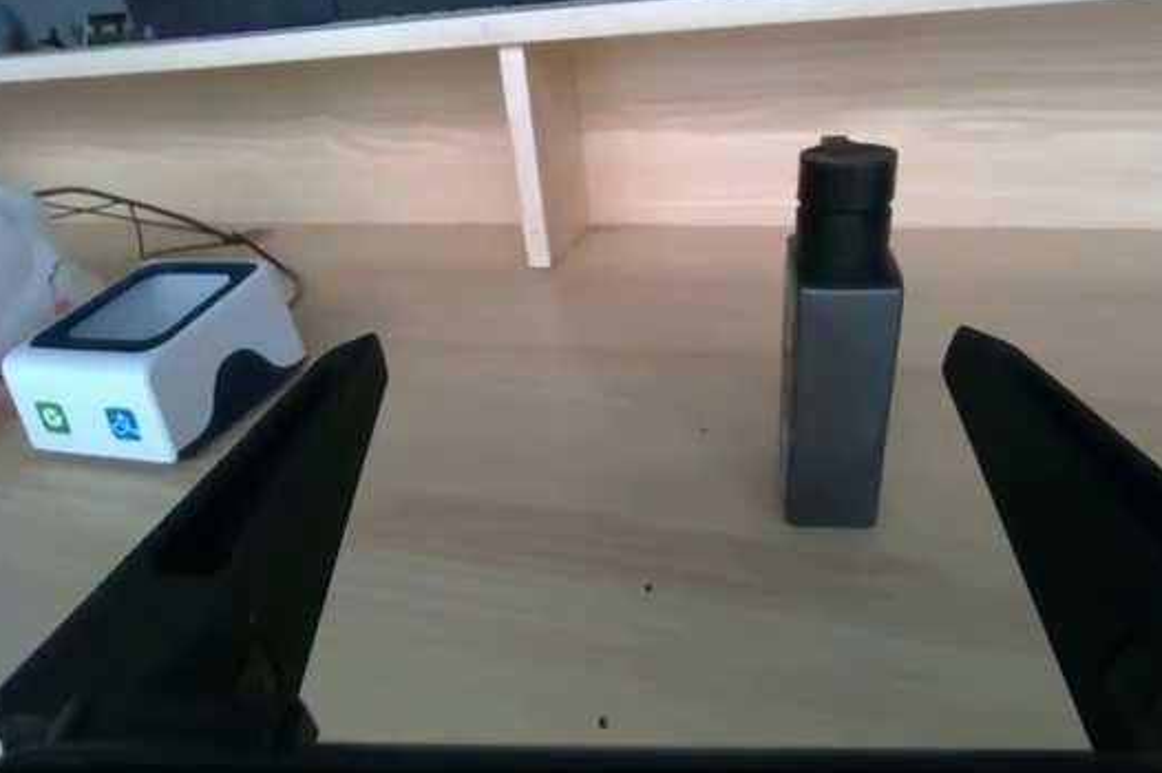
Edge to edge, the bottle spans 3.7 centimeters.
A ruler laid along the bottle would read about 14.2 centimeters.
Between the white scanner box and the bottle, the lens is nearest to the bottle.
